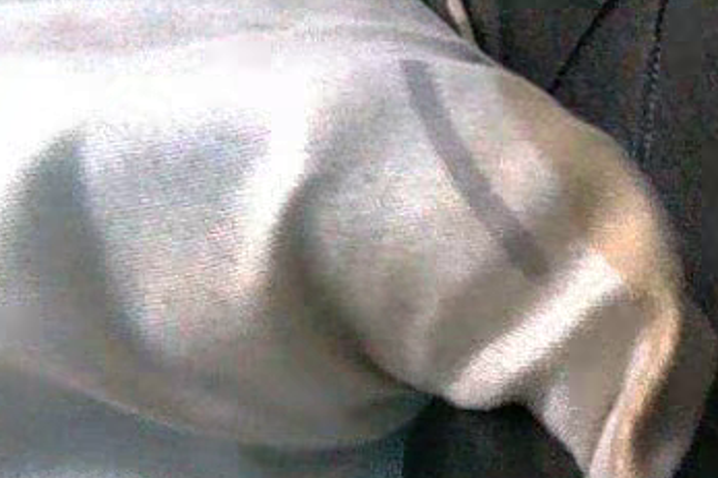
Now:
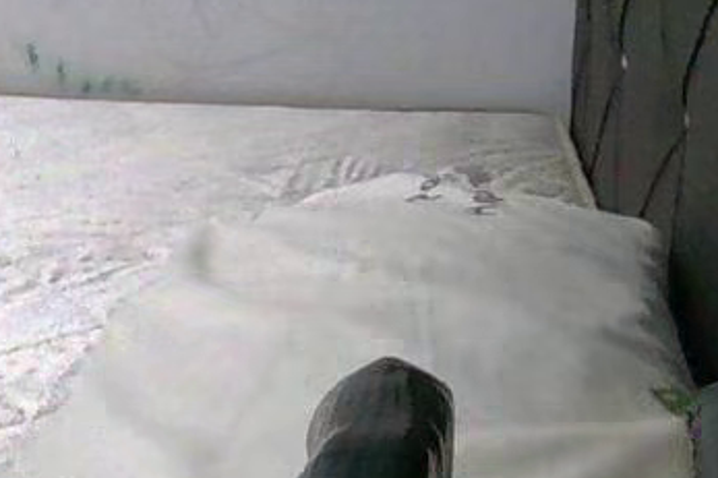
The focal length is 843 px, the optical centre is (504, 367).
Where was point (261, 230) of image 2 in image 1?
out of view
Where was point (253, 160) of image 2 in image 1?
out of view
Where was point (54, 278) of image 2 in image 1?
out of view
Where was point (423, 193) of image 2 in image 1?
out of view
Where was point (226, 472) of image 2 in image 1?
out of view
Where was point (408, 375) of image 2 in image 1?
on the gripper
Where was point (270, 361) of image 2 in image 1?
out of view
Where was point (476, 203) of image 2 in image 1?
out of view
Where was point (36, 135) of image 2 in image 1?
out of view
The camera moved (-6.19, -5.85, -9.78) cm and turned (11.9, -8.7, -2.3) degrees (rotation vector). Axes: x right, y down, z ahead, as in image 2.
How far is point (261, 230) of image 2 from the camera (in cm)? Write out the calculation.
In image 1: out of view, so can't triangulate
Estimated depth ≈ 47.2 cm
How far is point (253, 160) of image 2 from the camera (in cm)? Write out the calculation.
In image 1: out of view, so can't triangulate
Estimated depth ≈ 107.5 cm
